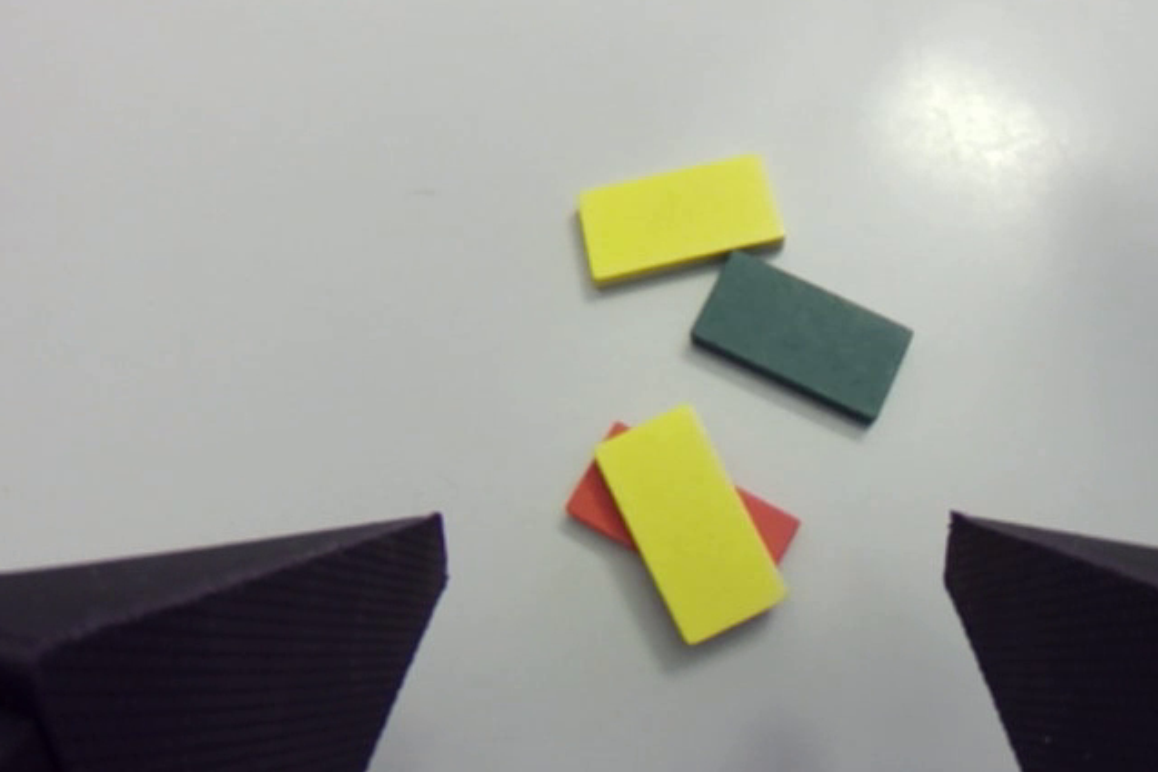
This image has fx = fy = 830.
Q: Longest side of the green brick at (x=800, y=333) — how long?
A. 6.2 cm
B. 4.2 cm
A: B
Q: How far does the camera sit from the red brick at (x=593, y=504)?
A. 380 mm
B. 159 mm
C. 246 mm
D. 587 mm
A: B
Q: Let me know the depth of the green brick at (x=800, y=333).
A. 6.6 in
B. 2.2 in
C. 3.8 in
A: A
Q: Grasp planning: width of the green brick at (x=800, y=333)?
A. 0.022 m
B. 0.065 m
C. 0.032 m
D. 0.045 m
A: A
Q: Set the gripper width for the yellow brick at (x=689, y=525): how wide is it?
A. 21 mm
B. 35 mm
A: A
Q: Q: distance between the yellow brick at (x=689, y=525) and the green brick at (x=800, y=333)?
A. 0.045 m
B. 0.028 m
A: A
